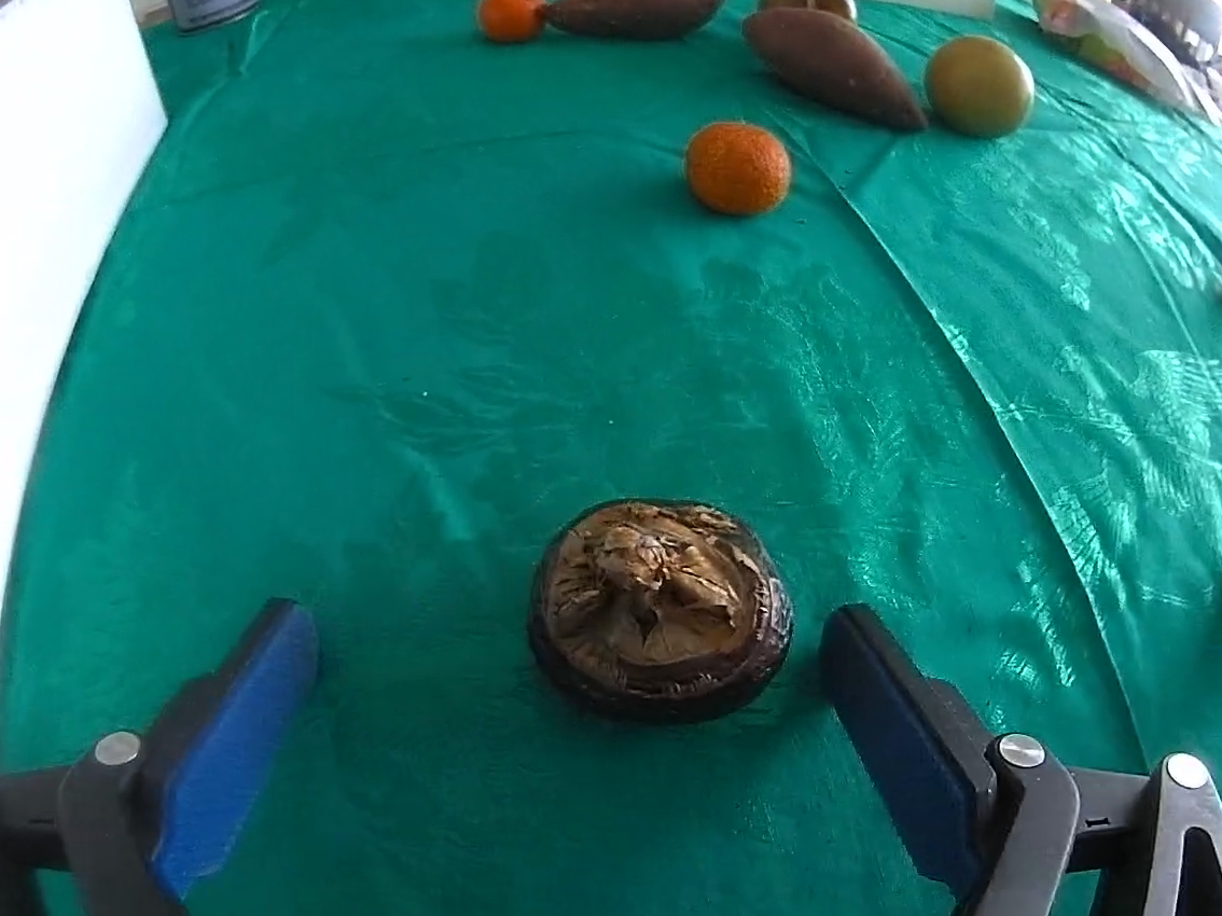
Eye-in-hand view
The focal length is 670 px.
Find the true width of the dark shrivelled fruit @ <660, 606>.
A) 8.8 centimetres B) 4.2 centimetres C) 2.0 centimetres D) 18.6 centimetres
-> B)
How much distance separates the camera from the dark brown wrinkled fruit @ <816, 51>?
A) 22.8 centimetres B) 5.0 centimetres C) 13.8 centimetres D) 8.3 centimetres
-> A)
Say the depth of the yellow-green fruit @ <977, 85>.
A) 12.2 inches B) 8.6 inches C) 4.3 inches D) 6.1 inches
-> B)
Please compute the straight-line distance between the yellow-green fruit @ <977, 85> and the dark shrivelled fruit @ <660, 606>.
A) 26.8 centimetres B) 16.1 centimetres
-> A)
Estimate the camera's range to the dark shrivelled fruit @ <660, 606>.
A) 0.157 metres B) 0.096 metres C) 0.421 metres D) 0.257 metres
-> B)
